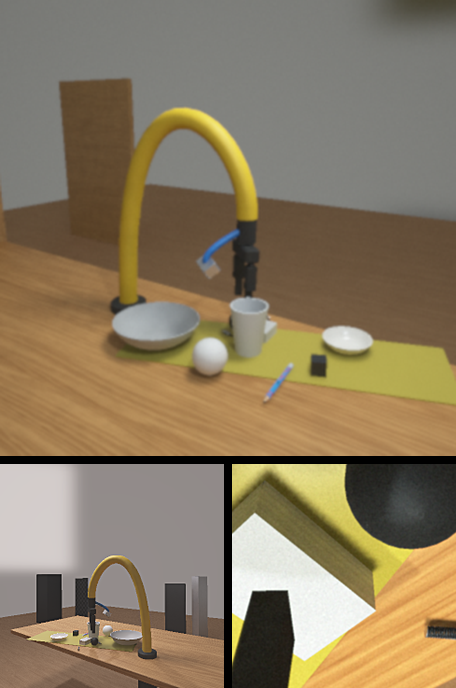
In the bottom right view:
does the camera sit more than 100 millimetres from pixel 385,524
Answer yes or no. Yes
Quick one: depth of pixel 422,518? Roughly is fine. 130 millimetres
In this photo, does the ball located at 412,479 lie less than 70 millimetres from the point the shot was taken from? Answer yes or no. No
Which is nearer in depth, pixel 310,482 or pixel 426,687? Pixel 310,482
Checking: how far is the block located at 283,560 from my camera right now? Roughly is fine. 163 millimetres
